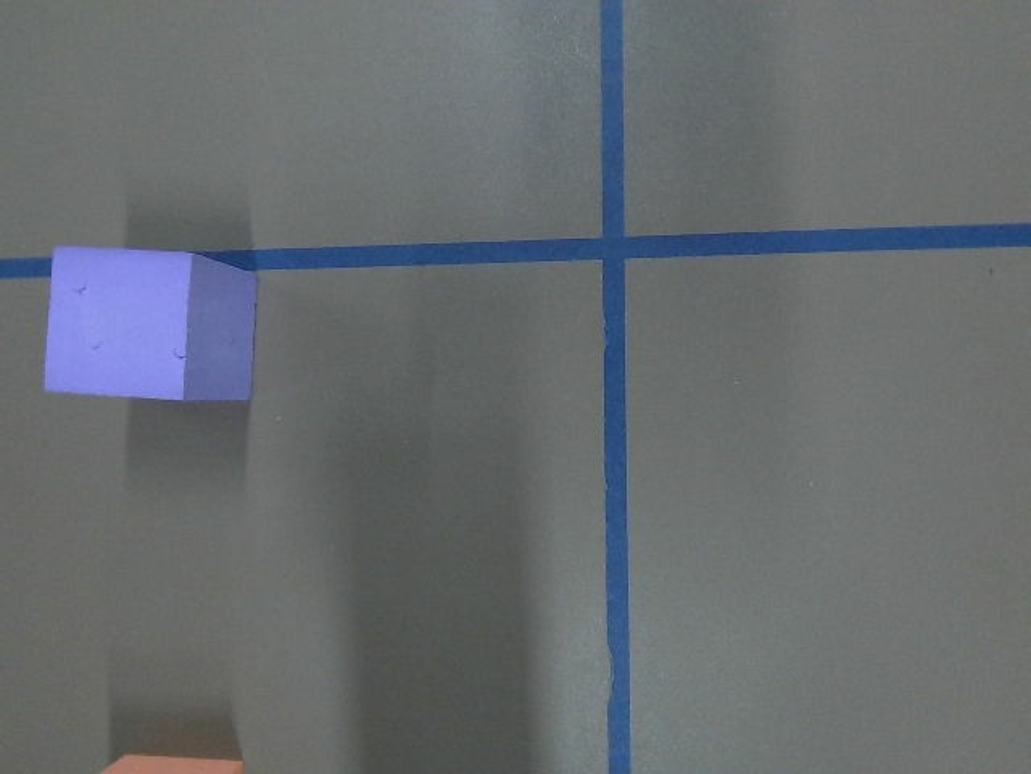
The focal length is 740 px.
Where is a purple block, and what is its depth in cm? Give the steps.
Pixel: (149, 323)
Endpoints: (147, 398), (155, 251)
Size in the image = sqrt((155 - 147)**2 + (398 - 251)**2) = 147 px
Physical size ~ 6.0 cm
Distance from the camera = focal length * physical size / size in the image = 740 * 6.0 / 147 = 30.2 cm
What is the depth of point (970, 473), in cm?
32.9
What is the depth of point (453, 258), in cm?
35.3
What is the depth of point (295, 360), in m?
0.359
